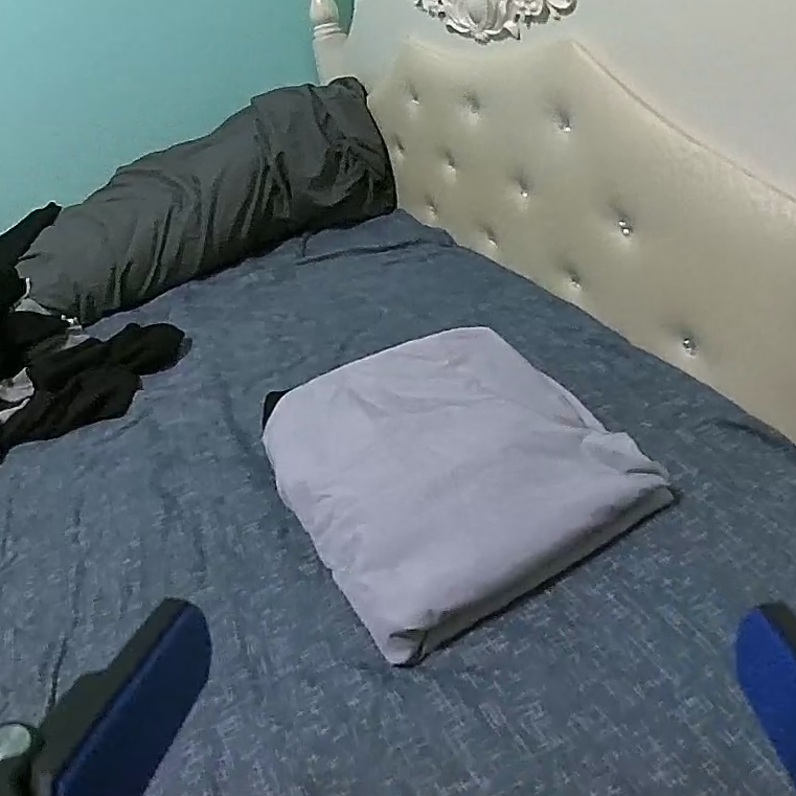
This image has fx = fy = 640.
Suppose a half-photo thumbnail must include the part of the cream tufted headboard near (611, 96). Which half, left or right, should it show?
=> right
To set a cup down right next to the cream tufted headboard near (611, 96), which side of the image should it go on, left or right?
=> right
